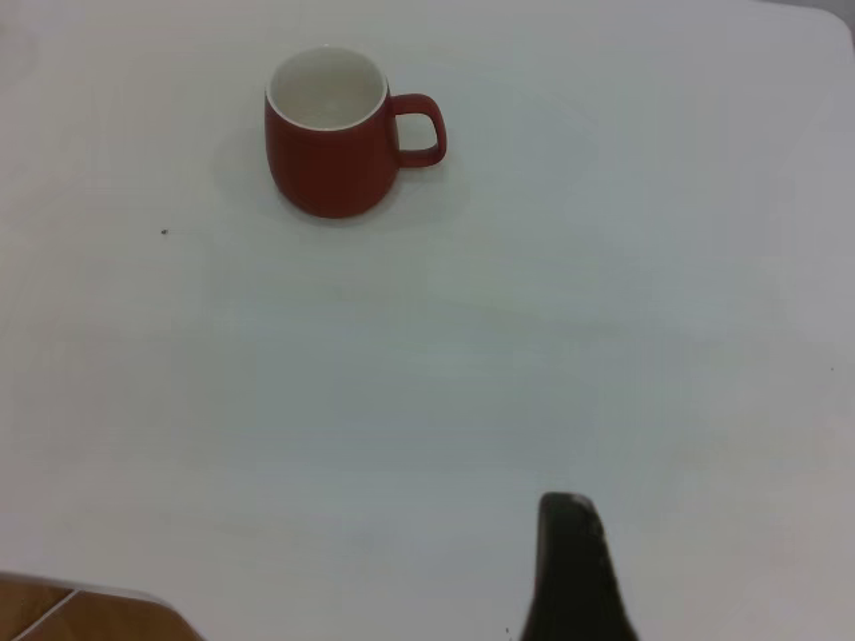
> please estimate depth for the red cup
In m, please.
0.498 meters
> Can you estimate how wide the red cup actually is? In m, please.
0.098 meters
